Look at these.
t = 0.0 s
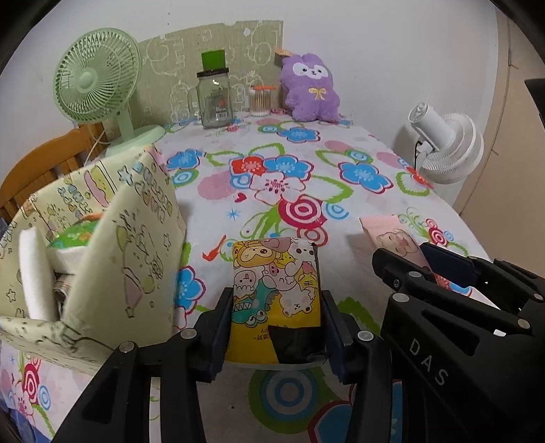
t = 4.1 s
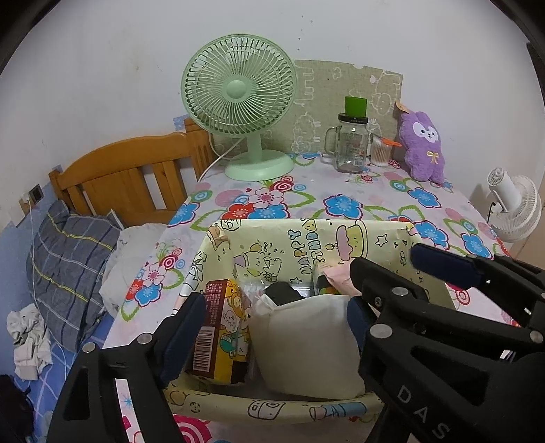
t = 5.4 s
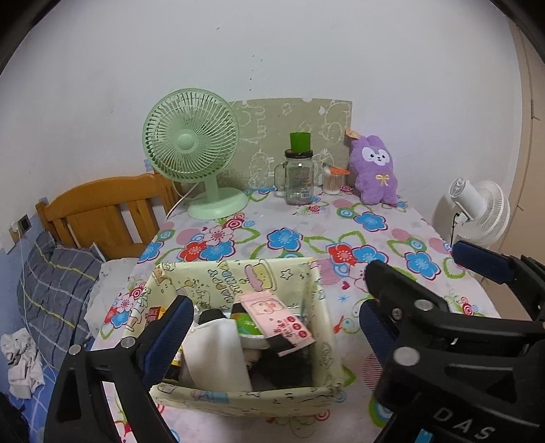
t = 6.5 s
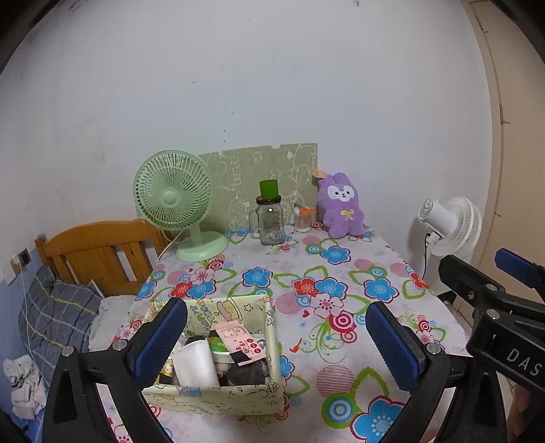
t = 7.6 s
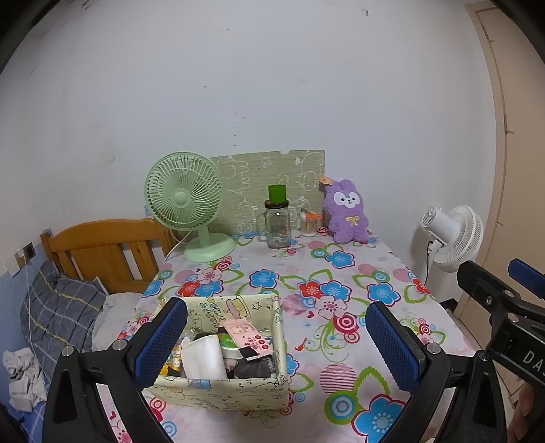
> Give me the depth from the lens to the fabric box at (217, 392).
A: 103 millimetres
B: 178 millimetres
B: 178 millimetres
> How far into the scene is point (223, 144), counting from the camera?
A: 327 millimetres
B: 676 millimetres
B: 676 millimetres
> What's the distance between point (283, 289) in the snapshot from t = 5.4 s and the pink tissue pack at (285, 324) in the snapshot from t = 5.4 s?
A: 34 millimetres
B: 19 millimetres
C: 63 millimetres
C: 63 millimetres
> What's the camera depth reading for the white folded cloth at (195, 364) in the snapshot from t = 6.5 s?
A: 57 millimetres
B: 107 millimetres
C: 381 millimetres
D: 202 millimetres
D: 202 millimetres
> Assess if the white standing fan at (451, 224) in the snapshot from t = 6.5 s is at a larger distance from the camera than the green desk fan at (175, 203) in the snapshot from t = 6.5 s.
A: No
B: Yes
B: Yes
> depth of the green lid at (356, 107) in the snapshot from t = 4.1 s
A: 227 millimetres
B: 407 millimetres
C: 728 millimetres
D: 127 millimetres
B: 407 millimetres
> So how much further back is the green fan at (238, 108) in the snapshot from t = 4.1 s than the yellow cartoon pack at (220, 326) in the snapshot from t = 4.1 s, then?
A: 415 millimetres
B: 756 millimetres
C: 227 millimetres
C: 227 millimetres
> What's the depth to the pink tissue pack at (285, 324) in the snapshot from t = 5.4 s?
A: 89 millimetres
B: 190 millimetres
B: 190 millimetres
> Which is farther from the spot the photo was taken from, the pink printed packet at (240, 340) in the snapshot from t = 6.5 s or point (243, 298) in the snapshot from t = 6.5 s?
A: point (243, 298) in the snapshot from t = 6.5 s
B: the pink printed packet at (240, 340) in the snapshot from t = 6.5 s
A: point (243, 298) in the snapshot from t = 6.5 s
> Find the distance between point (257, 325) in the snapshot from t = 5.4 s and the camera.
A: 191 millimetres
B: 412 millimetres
A: 191 millimetres
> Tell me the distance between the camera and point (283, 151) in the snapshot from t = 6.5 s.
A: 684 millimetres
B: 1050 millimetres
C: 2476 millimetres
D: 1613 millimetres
A: 684 millimetres
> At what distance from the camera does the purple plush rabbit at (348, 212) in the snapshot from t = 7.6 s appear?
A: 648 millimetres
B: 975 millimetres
A: 648 millimetres
